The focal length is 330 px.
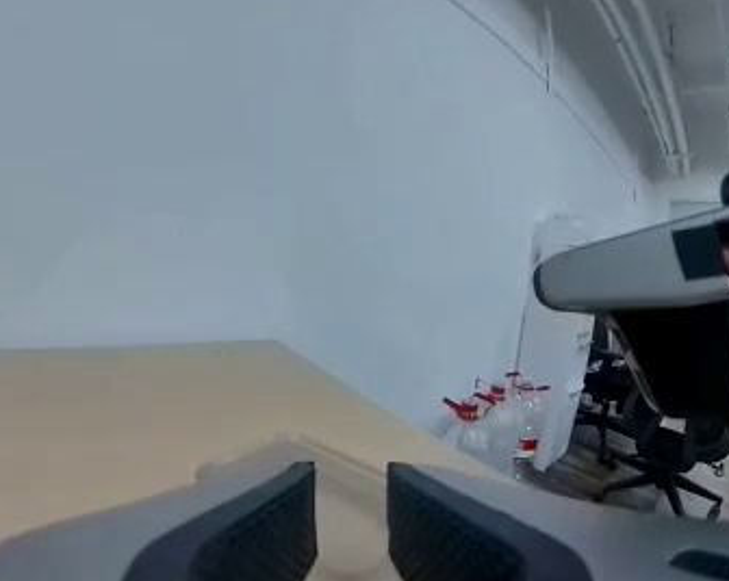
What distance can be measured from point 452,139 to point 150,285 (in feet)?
3.73

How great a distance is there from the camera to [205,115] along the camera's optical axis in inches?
27.16

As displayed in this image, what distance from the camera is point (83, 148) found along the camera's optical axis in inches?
21.35

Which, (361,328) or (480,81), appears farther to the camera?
(480,81)

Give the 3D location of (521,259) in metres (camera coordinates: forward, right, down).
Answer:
(1.596, 0.809, -0.167)

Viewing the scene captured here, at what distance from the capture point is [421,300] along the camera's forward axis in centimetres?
116.9

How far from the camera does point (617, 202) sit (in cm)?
265.6

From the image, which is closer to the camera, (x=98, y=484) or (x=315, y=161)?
(x=98, y=484)

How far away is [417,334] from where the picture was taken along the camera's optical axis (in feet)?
3.85

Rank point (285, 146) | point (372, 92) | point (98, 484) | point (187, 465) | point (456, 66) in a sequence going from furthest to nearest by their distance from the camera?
point (456, 66)
point (372, 92)
point (285, 146)
point (187, 465)
point (98, 484)

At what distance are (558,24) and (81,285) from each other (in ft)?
10.09

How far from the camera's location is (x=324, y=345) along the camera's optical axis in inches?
37.04

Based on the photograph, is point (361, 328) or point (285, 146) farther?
point (361, 328)

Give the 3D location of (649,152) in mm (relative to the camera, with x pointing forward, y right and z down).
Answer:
(3785, 4210, -2091)

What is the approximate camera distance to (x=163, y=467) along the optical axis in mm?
273

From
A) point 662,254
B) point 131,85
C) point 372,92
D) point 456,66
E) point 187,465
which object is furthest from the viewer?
point 456,66

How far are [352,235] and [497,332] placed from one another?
3.101ft

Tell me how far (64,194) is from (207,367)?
484 millimetres

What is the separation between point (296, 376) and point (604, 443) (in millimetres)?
2061

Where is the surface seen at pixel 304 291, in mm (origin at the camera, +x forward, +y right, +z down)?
(891, -164, 2)

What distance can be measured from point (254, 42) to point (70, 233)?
2.136 feet

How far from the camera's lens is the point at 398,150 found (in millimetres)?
1043

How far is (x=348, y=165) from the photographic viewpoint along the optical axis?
93.7cm
